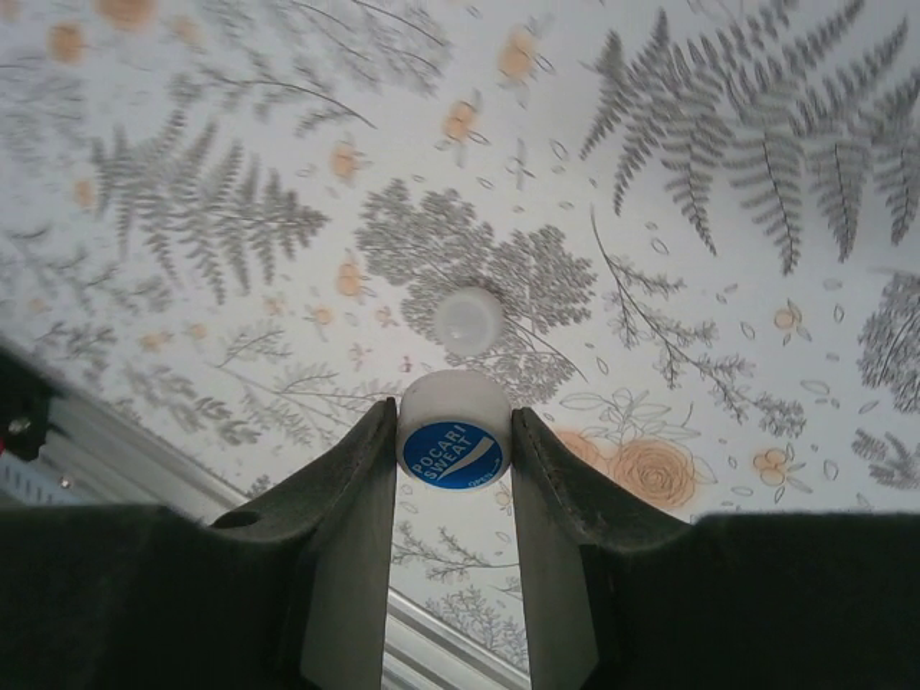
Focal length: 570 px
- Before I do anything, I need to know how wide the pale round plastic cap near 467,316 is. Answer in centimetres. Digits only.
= 3.4
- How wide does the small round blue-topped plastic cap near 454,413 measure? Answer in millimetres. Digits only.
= 25
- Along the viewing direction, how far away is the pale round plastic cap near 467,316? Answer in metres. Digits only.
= 0.264
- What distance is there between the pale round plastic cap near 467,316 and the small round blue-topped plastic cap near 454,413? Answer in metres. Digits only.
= 0.143
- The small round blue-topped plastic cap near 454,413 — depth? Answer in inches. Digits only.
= 4.9
